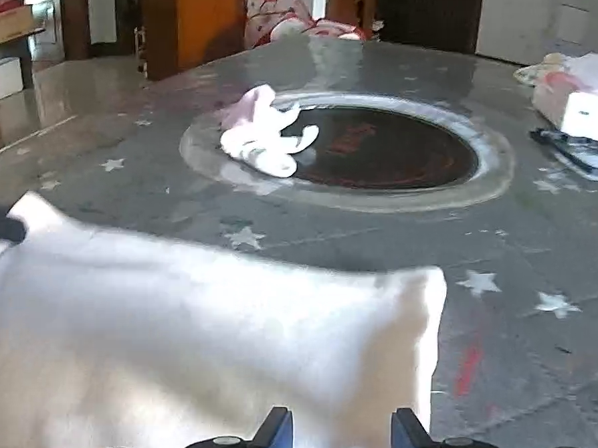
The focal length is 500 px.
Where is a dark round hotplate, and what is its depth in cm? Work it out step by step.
Location: (364, 148)
Opposite edges: (313, 144), (476, 159)
Size in pixels = √((476 - 313)² + (159 - 144)²) = 164 px
Physical size ≈ 15.1 cm
Distance = focal length × physical size / size in pixels = 500 × 15.1 / 164 = 46.0 cm
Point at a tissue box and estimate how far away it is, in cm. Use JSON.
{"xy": [583, 115], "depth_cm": 50.2}
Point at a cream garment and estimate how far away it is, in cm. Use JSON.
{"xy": [67, 344], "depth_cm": 21.1}
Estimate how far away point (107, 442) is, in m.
0.168
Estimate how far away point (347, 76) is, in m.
0.656
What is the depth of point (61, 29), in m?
3.735
